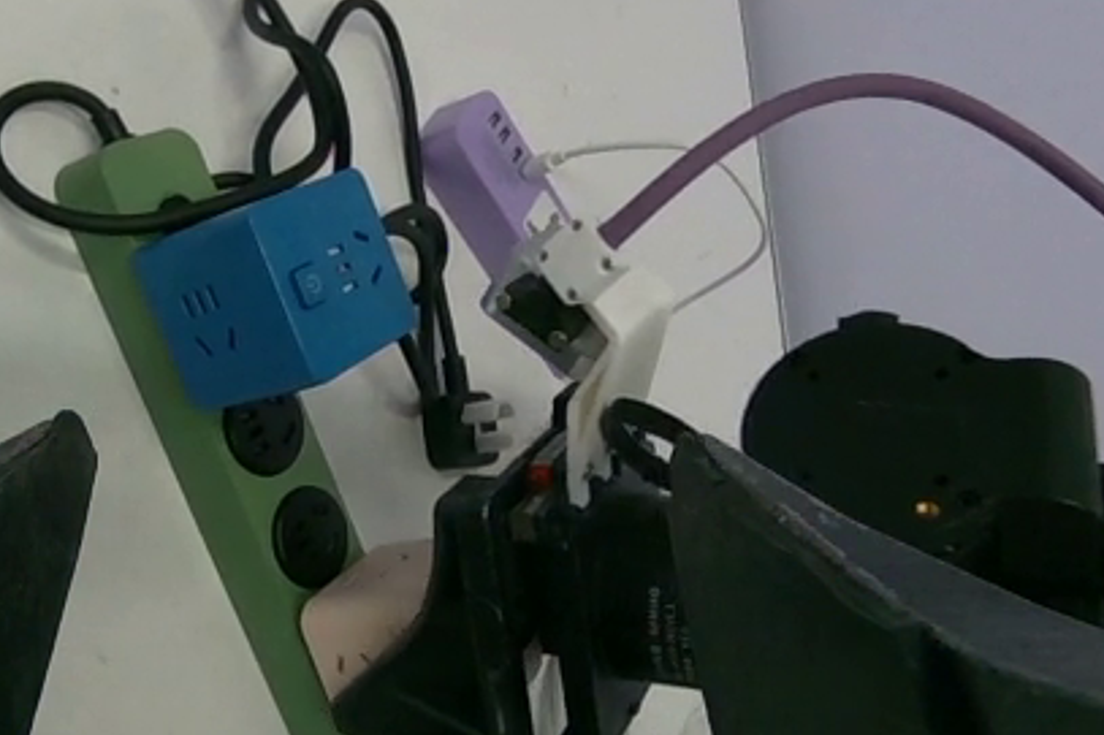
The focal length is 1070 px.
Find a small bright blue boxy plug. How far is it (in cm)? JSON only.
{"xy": [280, 291], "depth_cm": 32.0}
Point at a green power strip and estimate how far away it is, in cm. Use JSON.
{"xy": [136, 174], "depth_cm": 36.1}
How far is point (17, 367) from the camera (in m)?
0.347
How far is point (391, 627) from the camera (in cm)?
35.3
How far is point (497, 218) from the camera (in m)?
0.528
